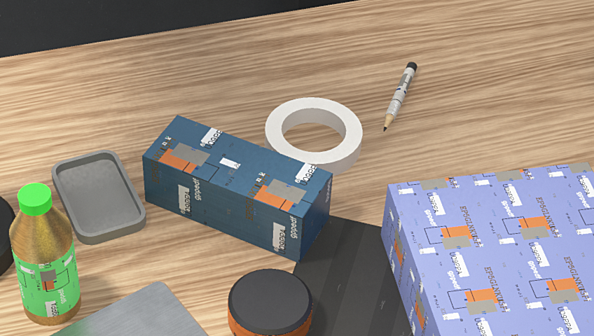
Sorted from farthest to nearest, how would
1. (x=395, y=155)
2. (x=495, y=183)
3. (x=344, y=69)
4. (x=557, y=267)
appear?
(x=344, y=69) → (x=395, y=155) → (x=495, y=183) → (x=557, y=267)

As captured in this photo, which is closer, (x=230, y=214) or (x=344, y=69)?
(x=230, y=214)

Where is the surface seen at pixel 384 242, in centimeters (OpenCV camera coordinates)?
(9.5, 8.1, 125.6)

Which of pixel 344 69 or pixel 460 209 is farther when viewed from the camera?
pixel 344 69

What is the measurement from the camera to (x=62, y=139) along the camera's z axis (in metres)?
1.358

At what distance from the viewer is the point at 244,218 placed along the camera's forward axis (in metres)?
1.231

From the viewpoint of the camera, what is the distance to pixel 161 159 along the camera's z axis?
1237 mm

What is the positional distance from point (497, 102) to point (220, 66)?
349mm

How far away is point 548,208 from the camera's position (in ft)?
3.936

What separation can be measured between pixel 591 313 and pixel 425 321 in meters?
0.158

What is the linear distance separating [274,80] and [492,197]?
36.4cm

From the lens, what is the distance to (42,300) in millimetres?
1138

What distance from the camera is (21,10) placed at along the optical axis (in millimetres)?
2746

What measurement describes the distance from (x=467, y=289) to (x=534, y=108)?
1.280 ft

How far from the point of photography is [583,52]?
1517mm

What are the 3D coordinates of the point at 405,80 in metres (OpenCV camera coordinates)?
(0.135, -0.109, 1.441)

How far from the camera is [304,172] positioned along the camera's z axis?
123.3cm

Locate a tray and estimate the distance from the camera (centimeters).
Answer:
(98, 197), 129.1 centimeters
